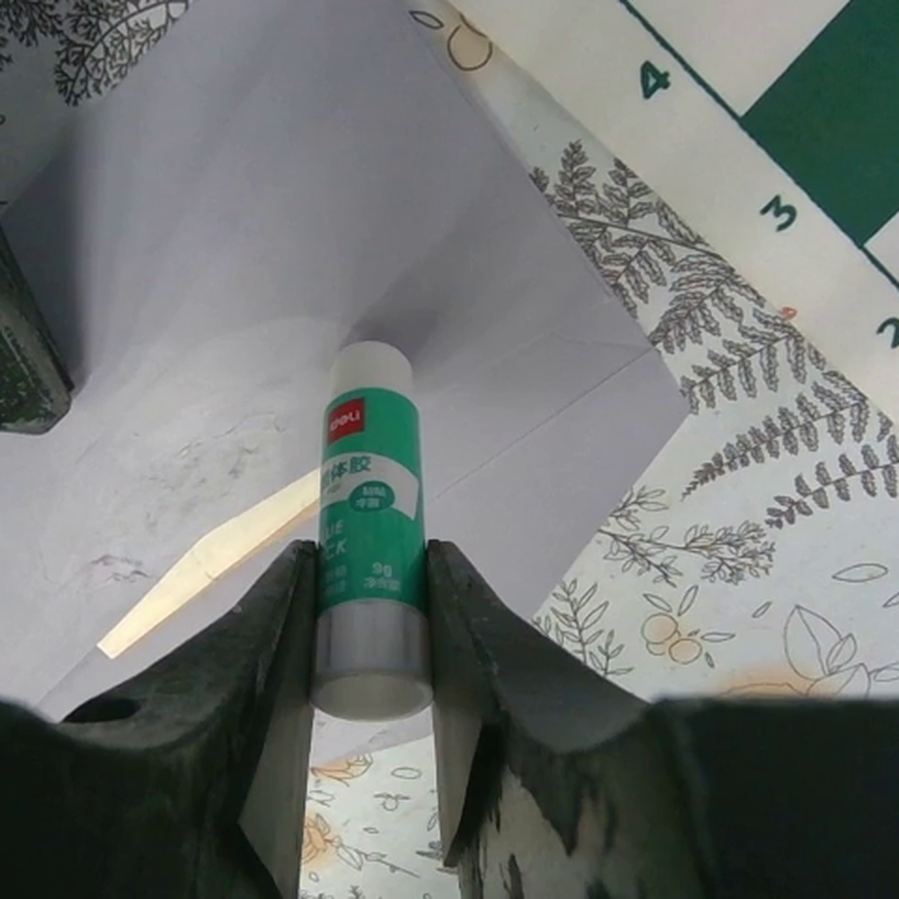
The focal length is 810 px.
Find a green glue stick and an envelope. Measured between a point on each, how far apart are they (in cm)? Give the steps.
Green glue stick: at (371, 637), depth ≈ 12.3 cm
Envelope: at (283, 206), depth ≈ 16.4 cm
Difference in the image plane ≈ 8.0 cm
Depth difference = 16.4 − 12.3 = 4.1 cm
Straight-line distance = √(difference in the image plane² + depth difference²) = √(8.0² + 4.1²) = 9.0 cm
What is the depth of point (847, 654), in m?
0.208
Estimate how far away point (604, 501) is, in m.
0.192
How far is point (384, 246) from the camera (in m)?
0.167
